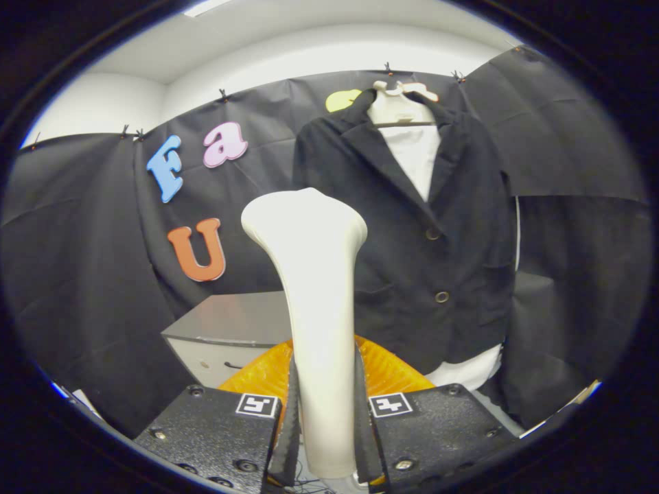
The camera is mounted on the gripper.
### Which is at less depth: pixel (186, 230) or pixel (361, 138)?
pixel (361, 138)

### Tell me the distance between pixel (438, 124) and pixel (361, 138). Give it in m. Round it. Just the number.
0.17

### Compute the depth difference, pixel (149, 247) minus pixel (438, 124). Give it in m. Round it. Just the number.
0.49

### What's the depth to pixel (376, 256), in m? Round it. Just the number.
0.35

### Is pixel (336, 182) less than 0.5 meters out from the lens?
yes

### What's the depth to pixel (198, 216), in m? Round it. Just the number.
0.83

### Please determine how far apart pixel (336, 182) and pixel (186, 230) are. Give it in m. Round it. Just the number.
0.81

